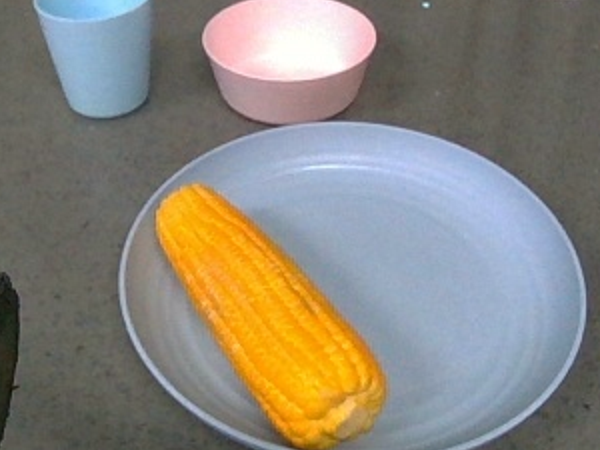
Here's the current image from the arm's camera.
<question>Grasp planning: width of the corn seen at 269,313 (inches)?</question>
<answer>1.9 inches.</answer>
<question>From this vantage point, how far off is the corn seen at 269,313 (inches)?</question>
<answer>13.4 inches.</answer>
